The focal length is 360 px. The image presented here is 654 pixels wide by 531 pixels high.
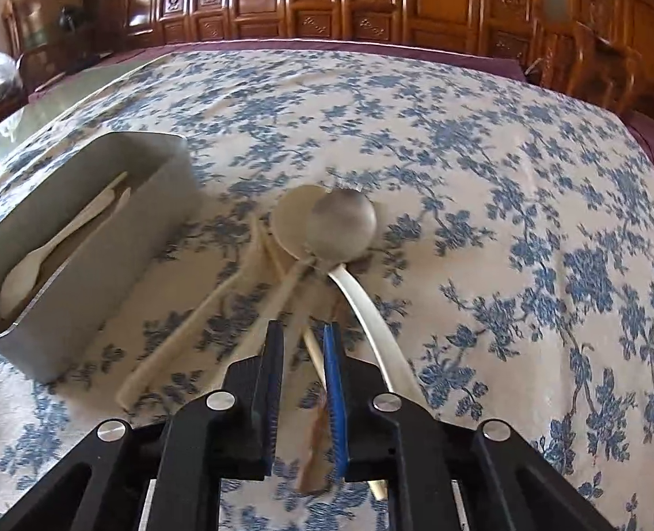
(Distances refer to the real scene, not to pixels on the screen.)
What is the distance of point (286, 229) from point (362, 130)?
0.187 metres

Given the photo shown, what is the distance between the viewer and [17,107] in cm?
112.3

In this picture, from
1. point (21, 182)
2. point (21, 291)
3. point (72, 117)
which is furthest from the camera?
point (72, 117)

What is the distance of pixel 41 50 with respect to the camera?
109.0 cm

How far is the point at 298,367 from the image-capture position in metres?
0.183

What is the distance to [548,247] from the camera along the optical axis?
23.5 centimetres

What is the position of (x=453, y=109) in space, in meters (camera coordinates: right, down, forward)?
(0.163, -0.194, 0.397)

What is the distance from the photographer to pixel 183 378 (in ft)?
0.578

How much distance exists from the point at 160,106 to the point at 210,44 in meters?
1.024

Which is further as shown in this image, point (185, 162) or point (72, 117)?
point (72, 117)

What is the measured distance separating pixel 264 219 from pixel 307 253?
2.44 inches

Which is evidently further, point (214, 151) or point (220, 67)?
point (220, 67)

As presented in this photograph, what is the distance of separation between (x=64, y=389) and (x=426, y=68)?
0.628m

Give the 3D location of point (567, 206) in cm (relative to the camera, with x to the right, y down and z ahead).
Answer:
(22.2, -5.0, 26.8)

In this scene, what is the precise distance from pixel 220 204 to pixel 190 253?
0.055 metres

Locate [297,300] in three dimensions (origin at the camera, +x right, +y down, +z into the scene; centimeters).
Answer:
(-1.7, 2.1, 21.2)

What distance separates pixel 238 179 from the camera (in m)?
0.299

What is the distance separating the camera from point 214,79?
1.643 feet

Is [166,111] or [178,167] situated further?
[166,111]

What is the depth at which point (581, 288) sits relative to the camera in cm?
20.8

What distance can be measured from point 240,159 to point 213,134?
0.248 feet

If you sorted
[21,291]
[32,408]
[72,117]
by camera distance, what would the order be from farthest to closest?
[72,117] > [21,291] > [32,408]

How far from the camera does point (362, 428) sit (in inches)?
2.92
